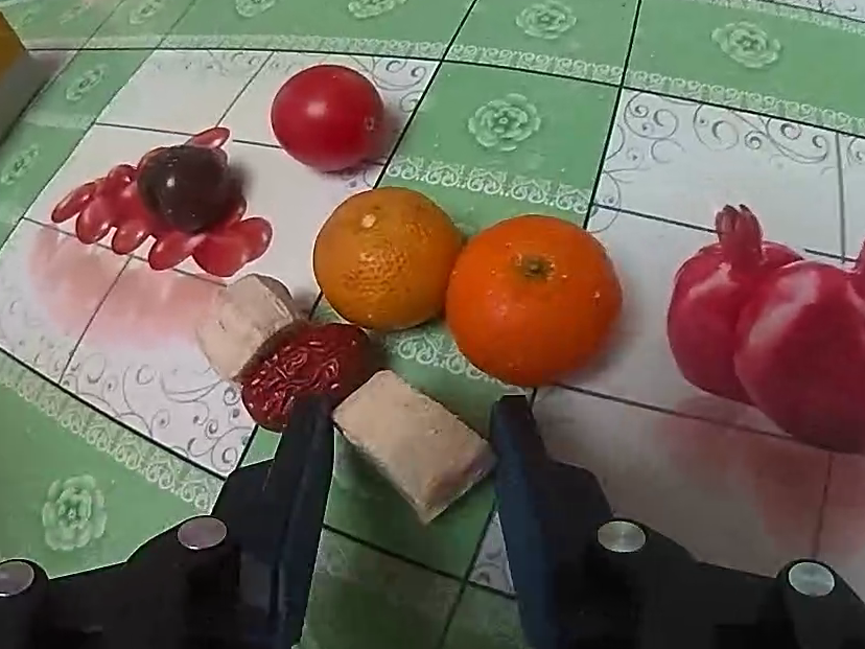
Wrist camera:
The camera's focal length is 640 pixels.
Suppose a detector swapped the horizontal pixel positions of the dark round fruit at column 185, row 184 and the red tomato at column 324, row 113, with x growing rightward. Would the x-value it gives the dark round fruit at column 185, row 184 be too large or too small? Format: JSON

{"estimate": "too large"}

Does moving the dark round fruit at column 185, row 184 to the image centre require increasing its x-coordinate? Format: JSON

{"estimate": "yes"}

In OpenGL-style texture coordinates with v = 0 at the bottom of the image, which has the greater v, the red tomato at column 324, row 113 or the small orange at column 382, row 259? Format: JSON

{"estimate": "the red tomato"}

